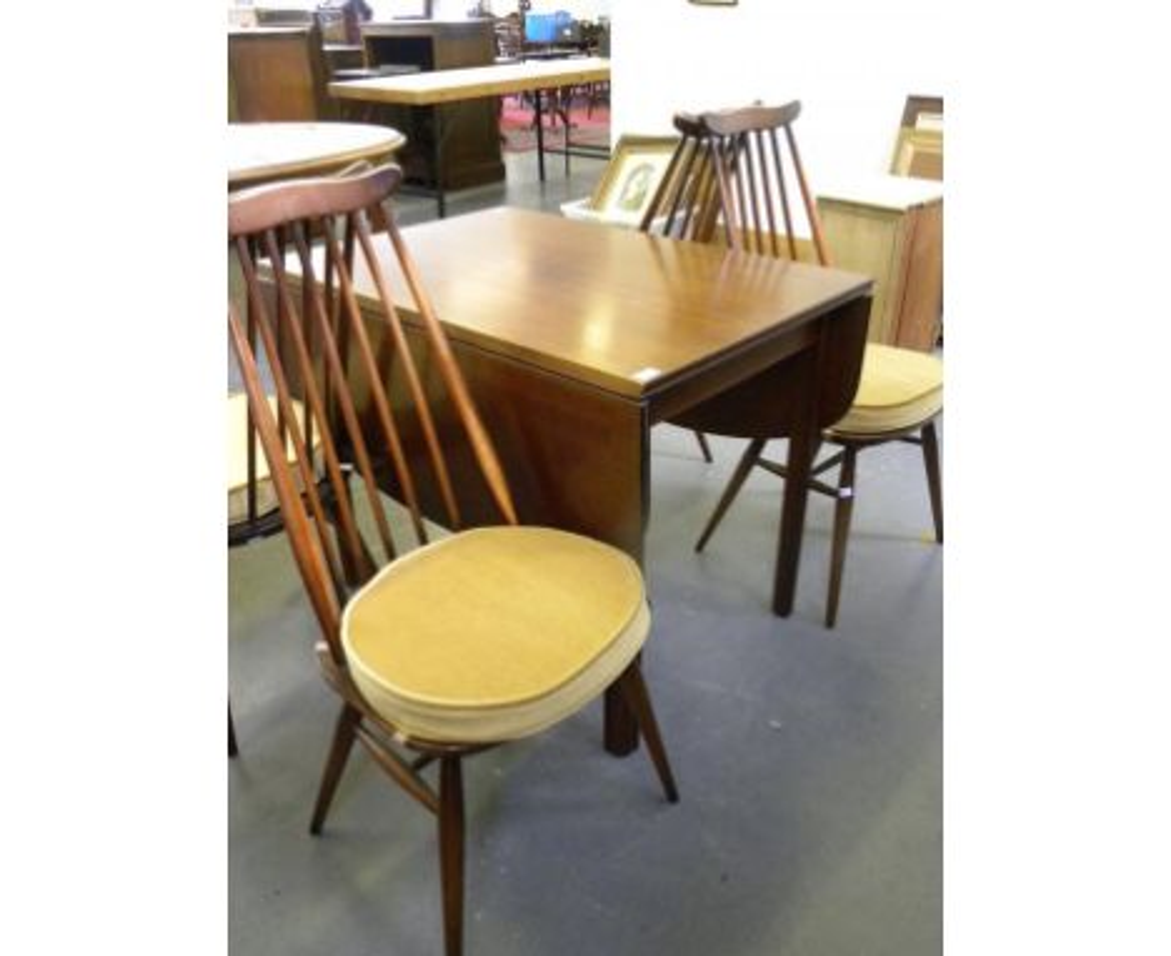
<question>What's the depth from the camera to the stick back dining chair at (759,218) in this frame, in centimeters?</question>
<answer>roughly 240.2 centimeters</answer>
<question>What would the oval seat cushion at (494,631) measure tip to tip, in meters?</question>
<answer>roughly 0.393 meters</answer>
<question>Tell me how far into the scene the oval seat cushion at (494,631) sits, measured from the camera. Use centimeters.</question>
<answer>roughly 152.6 centimeters</answer>
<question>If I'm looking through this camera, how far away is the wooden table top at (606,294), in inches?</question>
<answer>roughly 72.9 inches</answer>
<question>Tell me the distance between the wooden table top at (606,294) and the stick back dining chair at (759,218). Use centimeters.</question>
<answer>roughly 68.0 centimeters</answer>
